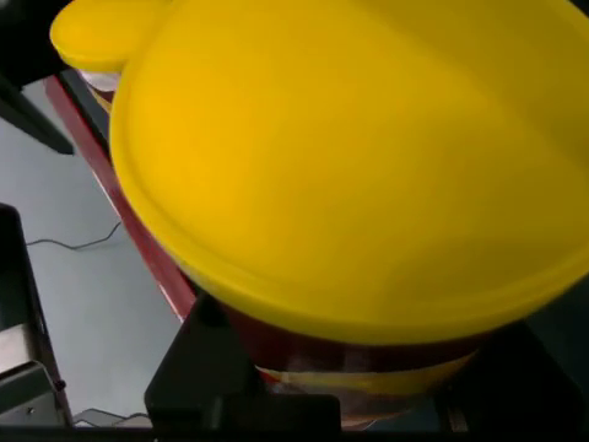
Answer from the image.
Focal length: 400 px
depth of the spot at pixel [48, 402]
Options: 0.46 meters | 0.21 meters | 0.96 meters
0.46 meters

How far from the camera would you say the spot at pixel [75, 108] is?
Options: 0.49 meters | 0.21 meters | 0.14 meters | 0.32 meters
0.49 meters

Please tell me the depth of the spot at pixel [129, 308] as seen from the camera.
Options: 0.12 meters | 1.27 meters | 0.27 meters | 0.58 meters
1.27 meters

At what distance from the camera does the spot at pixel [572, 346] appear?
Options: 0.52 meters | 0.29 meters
0.29 meters

